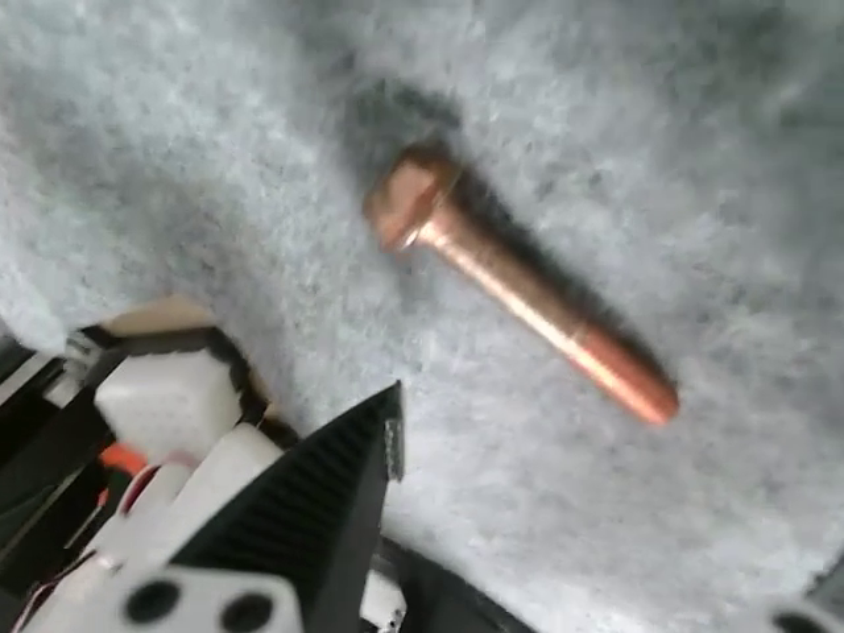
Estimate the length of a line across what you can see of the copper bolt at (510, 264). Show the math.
Physical span ≈ 6.6 cm
Opposite edges: (383, 179), (657, 362)
Span in the image = √((657 − 383)² + (362 − 179)²) = 329 px
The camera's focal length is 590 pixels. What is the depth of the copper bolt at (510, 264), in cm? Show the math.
Distance from the camera = focal length × physical span / span in the image = 590 × 6.6 / 329 = 11.8 cm
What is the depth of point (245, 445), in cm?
19.2
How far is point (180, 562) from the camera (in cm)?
8.1
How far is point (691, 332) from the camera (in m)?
0.113
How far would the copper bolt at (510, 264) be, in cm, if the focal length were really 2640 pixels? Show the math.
Distance from the camera = focal length × physical span / span in the image = 2640 × 6.6 / 329 = 53.0 cm
